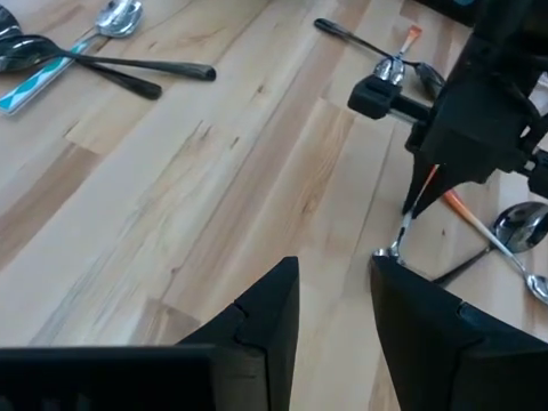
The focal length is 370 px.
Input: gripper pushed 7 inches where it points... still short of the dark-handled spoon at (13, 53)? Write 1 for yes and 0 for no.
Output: 1
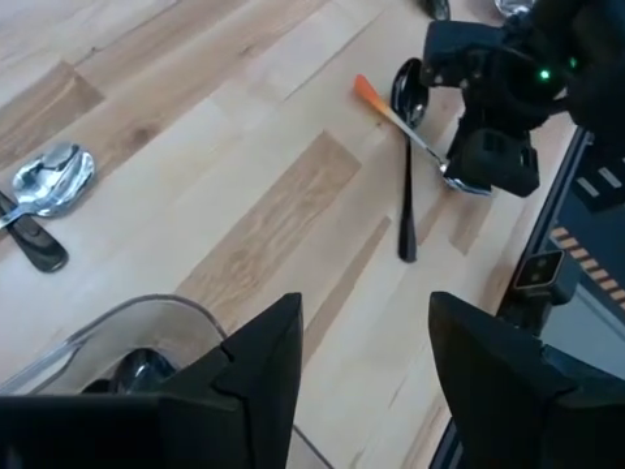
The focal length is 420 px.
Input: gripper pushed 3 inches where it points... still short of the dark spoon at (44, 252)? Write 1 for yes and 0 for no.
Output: 1
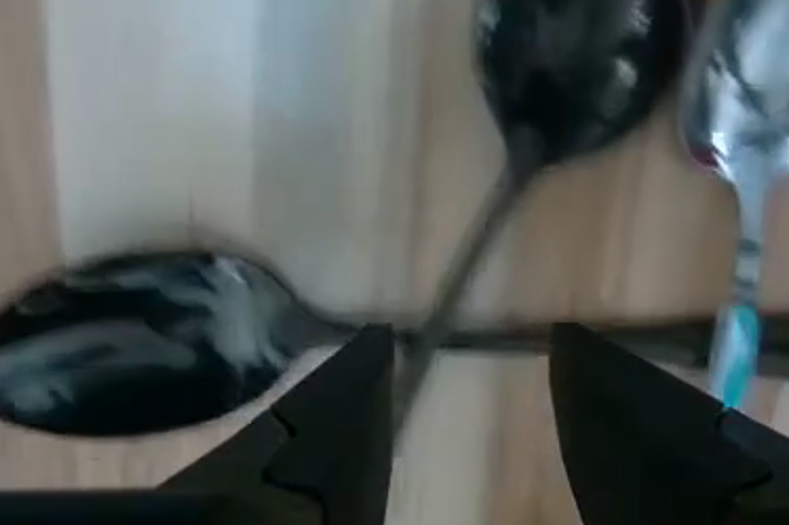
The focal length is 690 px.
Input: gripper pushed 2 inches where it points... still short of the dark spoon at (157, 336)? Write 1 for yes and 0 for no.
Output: 0
